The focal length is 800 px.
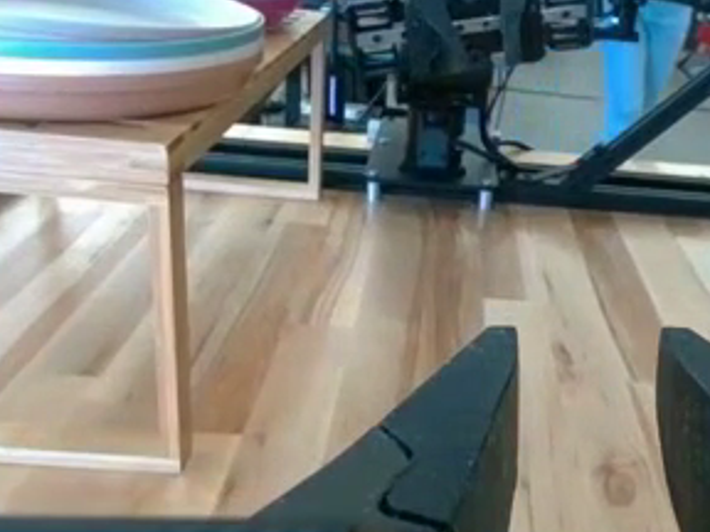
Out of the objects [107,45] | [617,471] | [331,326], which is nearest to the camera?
[107,45]

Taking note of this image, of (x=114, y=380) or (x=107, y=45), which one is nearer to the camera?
(x=107, y=45)

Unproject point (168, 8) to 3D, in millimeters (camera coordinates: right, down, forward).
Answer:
(-102, -146, 476)

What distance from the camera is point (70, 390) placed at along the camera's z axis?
48.8 cm

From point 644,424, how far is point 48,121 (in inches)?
13.57

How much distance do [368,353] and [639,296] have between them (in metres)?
0.226

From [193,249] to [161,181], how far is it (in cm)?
30.7

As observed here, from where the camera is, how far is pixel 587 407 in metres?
0.467

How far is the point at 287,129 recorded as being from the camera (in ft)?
2.920

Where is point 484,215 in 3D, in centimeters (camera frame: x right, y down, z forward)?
(12.2, -4.7, 74.2)

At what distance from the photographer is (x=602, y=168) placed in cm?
75.2

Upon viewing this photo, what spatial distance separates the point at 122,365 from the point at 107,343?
27 mm

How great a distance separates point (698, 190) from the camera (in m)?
0.799

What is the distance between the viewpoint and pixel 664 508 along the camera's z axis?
1.277ft

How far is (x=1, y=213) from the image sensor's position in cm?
70.9

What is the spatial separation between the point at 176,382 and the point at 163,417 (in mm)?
23

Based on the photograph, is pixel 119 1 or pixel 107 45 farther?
pixel 119 1

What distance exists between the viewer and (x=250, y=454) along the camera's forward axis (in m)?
0.436

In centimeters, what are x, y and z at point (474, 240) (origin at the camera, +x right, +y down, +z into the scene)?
(10.5, -2.2, 69.4)

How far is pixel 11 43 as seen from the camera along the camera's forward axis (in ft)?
1.122

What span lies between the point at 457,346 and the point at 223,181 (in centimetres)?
34.7

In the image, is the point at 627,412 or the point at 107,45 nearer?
the point at 107,45

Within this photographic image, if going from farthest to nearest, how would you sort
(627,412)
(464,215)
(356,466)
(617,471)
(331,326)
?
1. (464,215)
2. (331,326)
3. (627,412)
4. (617,471)
5. (356,466)
